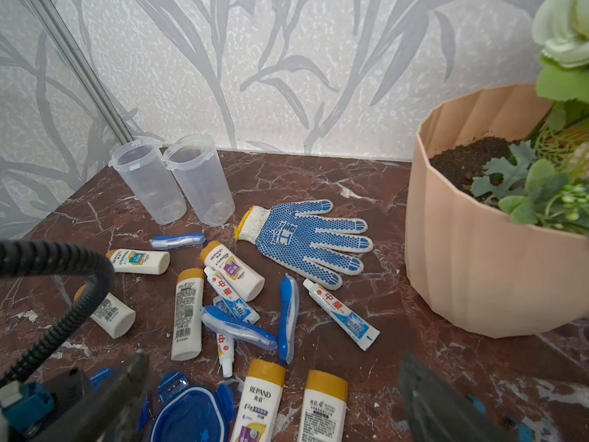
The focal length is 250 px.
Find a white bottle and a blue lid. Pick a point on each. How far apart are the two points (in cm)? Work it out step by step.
White bottle: pixel (189, 283), depth ~ 36.9 cm
Blue lid: pixel (194, 416), depth ~ 27.8 cm
Offset across the image ~ 12.5 cm
Depth offset = 36.9 - 27.8 = 9.1 cm
Total distance = sqrt(offset across the image**2 + depth offset**2) = sqrt(12.5**2 + 9.1**2) = 15.5 cm
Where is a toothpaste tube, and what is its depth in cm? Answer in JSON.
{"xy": [364, 333], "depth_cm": 29.5}
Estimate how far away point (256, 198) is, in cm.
50.1
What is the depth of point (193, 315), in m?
0.335
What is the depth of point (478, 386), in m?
0.250
